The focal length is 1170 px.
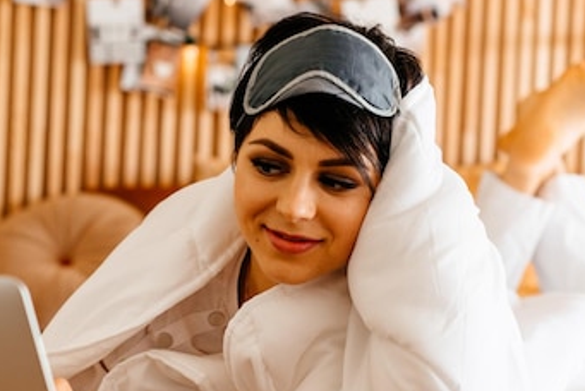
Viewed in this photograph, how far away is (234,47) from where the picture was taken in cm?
397

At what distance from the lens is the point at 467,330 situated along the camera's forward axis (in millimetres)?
1262

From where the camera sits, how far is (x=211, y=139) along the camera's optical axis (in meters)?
3.95

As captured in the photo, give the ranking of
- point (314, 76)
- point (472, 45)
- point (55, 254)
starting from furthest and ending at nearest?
point (472, 45)
point (55, 254)
point (314, 76)

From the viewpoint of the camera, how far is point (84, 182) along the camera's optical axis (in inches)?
151

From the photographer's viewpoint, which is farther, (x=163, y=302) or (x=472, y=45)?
(x=472, y=45)

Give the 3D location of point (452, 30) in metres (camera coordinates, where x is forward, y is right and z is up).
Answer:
(4.17, 0.56, 0.58)

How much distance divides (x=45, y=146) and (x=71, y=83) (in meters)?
0.22

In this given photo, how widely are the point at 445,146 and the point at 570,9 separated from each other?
0.71 metres

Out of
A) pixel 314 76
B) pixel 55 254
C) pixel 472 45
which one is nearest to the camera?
pixel 314 76

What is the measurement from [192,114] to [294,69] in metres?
2.61

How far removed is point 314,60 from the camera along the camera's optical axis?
134cm

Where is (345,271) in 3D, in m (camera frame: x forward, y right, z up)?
(1.46, 0.07, -0.10)

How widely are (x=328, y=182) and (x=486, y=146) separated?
9.50 ft

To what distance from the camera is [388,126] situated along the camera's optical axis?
1.40m

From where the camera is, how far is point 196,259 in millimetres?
1498

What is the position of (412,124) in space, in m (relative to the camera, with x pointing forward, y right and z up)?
(1.40, 0.14, 0.08)

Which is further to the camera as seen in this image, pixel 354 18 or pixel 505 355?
pixel 354 18

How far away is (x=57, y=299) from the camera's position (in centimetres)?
327

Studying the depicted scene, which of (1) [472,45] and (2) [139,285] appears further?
(1) [472,45]

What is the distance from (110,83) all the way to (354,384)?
2.70 meters

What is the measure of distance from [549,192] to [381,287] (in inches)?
52.2

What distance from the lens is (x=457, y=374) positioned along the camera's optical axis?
123cm
